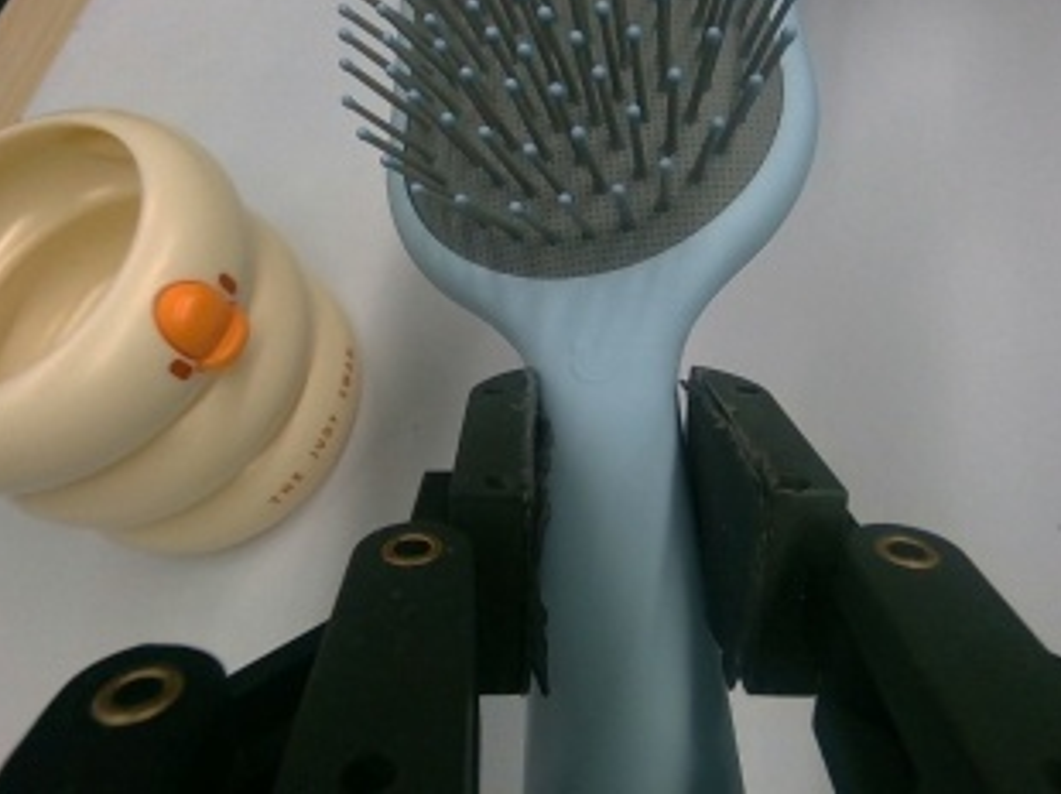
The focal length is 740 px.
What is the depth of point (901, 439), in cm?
20.7
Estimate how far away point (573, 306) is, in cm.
9.5
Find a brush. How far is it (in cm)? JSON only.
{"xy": [559, 244], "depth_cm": 9.8}
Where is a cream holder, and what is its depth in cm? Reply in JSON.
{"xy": [97, 367], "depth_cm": 15.4}
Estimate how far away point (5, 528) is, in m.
0.258
